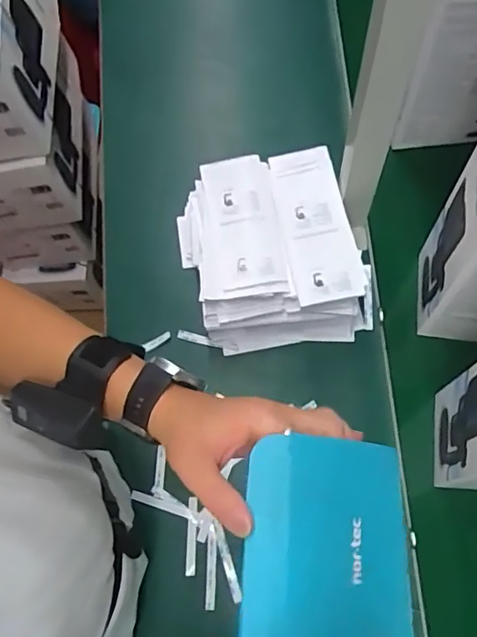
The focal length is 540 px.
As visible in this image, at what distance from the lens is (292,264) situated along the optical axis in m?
0.640

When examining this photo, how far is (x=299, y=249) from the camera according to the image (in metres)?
0.649

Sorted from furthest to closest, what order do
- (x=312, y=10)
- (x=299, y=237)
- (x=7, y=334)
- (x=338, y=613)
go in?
(x=312, y=10) → (x=299, y=237) → (x=7, y=334) → (x=338, y=613)

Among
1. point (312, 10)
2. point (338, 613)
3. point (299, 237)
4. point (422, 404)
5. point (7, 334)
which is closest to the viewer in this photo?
point (338, 613)

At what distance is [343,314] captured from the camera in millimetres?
663

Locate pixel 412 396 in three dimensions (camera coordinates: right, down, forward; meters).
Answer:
(0.259, 0.118, 0.775)

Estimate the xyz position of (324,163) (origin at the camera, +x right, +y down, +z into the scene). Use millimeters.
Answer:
(110, -183, 703)

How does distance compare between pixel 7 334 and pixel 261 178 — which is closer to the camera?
pixel 7 334

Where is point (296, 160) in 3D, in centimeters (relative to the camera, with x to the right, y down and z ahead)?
(7.6, -18.9, 71.4)

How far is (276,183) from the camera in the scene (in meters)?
0.696

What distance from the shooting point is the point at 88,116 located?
1073 mm

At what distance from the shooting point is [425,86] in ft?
2.289

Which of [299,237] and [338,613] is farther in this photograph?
[299,237]

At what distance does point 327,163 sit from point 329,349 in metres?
0.228

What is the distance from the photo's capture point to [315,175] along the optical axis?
0.694 m

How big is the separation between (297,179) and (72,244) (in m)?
0.398

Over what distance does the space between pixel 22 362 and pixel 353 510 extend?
0.272 m

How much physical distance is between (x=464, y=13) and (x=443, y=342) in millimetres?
380

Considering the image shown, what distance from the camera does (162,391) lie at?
0.394m

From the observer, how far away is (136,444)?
634 mm

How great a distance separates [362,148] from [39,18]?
454 mm

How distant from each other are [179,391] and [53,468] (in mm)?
109
